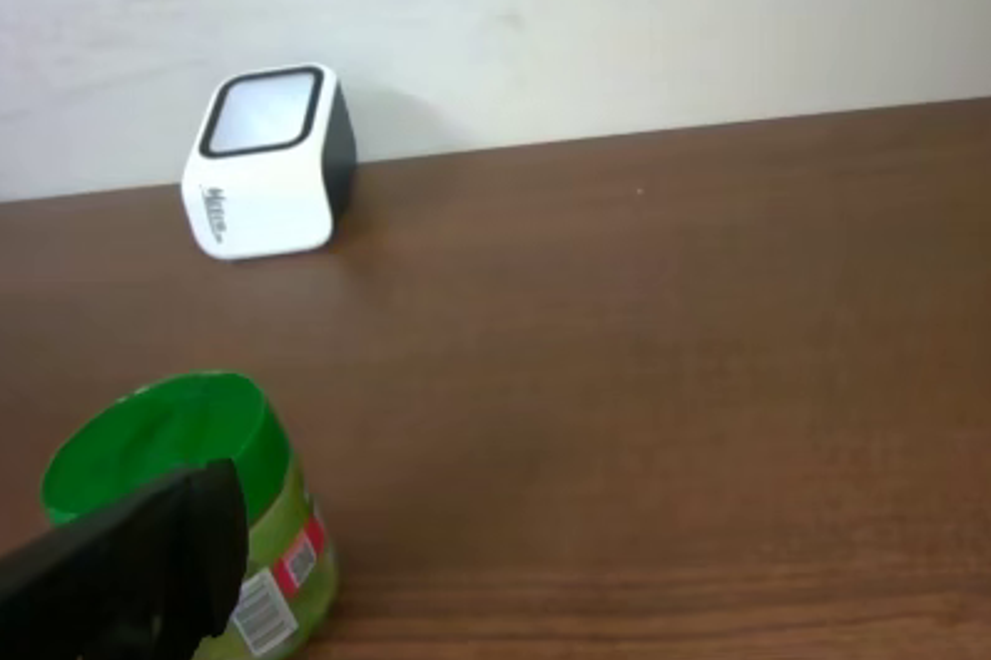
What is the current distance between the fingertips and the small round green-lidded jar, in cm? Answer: 21.4 cm
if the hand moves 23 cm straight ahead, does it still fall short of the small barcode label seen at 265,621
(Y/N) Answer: N
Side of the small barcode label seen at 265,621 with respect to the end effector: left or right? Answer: Left
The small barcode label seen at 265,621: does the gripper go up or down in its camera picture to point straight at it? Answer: Down
